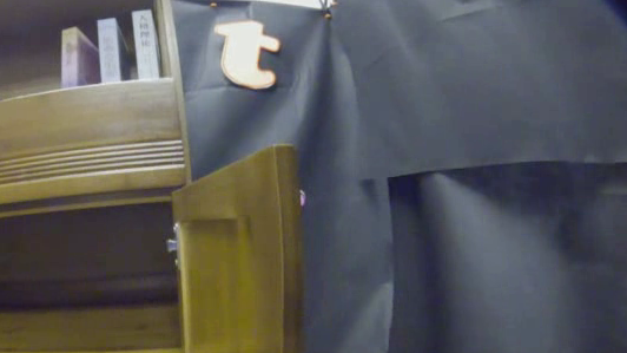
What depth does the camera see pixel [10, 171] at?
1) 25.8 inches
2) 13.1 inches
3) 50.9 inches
2)
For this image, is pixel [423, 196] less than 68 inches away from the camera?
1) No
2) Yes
2)
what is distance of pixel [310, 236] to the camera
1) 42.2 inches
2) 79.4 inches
1)
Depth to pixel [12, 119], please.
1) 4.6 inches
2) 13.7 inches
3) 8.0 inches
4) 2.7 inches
2)
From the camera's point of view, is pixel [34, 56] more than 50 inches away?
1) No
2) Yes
1)
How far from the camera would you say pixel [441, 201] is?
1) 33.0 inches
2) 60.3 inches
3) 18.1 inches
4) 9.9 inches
1)
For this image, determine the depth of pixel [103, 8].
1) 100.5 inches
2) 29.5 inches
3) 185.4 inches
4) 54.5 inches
2)
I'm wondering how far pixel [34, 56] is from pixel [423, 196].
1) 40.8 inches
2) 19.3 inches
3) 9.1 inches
1)
